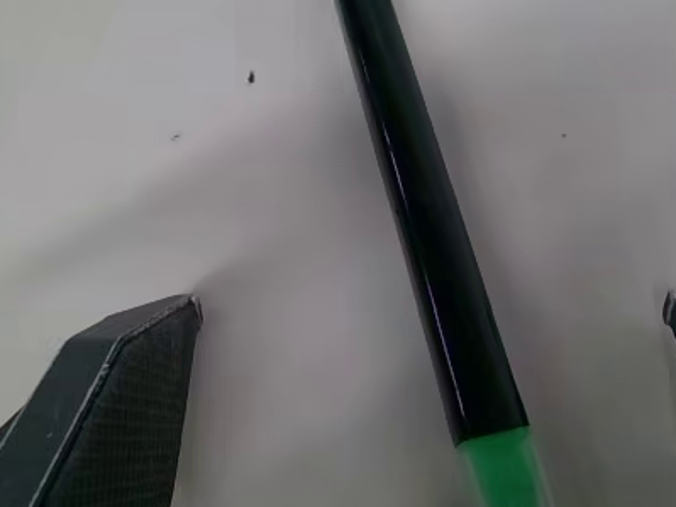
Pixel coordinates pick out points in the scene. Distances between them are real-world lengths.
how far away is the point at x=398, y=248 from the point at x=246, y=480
My estimate is 46 mm.

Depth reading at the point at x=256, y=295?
114 mm or so.

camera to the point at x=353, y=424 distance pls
The camera is 106 mm from the point at x=353, y=424.

